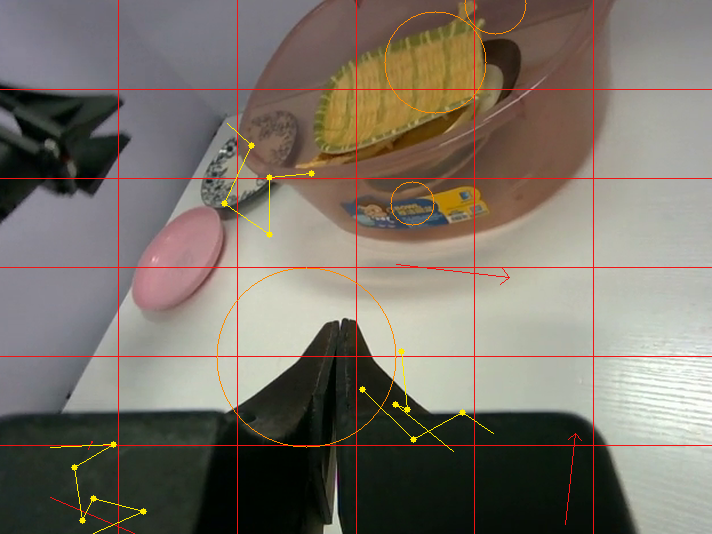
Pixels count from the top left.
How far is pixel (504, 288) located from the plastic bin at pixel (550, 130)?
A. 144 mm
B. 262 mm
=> A
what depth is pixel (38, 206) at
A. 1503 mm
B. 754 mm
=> B
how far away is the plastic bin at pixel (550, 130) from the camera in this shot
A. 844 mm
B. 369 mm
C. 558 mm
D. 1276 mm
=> B
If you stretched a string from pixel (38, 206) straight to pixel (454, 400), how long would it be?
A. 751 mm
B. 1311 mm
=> A
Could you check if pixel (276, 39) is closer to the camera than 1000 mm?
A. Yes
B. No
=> A
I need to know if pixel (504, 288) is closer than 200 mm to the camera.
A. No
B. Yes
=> A
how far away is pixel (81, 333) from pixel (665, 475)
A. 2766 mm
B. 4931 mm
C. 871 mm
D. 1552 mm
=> C
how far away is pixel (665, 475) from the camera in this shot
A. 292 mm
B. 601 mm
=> A
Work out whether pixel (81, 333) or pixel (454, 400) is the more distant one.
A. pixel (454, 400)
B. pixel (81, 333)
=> B
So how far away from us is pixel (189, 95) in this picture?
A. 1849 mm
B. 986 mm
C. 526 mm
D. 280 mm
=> B
